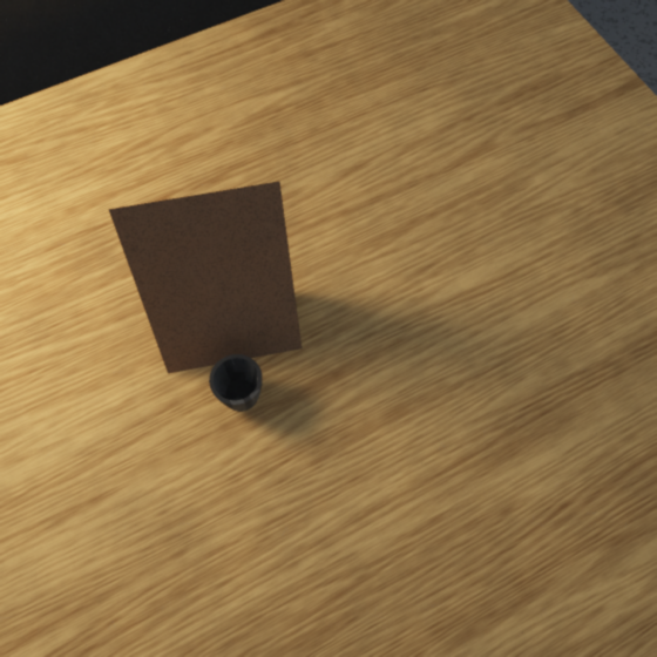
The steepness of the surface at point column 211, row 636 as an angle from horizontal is 0 deg.
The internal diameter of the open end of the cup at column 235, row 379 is 0.04 m.
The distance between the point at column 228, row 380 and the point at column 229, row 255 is 0.13 m.
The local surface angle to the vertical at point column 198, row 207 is 19 deg.
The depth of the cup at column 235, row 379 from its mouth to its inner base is 0.04 m.
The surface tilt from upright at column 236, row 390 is 90 deg.
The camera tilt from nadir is 24 deg.
